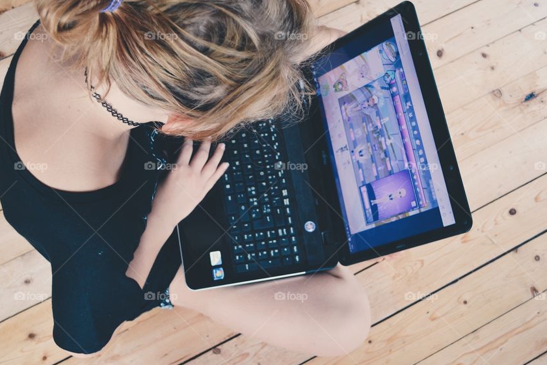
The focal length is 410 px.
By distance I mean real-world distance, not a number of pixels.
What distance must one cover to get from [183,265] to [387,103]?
0.55 m

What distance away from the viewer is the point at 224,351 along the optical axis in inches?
47.7

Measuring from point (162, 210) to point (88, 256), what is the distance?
188 mm

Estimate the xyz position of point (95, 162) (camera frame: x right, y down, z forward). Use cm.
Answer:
(-33, -4, 76)

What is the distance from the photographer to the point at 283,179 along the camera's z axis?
87 centimetres

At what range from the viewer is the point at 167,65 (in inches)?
21.6

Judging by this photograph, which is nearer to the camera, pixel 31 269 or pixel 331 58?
pixel 331 58

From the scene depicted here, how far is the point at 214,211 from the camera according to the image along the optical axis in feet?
2.88

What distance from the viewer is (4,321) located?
1186 millimetres

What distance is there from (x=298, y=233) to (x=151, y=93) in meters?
0.42

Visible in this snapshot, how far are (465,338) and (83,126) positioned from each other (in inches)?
46.7

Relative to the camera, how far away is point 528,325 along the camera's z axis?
1.23 m

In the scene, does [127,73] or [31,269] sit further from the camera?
[31,269]

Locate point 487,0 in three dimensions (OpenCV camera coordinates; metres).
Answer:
(0.69, -0.58, 1.30)

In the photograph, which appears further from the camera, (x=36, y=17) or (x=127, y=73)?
(x=36, y=17)

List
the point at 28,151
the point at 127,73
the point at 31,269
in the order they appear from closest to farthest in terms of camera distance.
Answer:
the point at 127,73 → the point at 28,151 → the point at 31,269

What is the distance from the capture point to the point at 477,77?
1277mm

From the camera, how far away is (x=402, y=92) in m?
0.69

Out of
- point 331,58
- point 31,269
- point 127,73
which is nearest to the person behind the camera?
point 127,73

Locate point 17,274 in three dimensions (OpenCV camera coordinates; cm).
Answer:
(-74, 27, 119)

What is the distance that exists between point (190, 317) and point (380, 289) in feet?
1.89

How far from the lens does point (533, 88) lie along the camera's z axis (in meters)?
1.28

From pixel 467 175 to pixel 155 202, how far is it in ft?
3.04
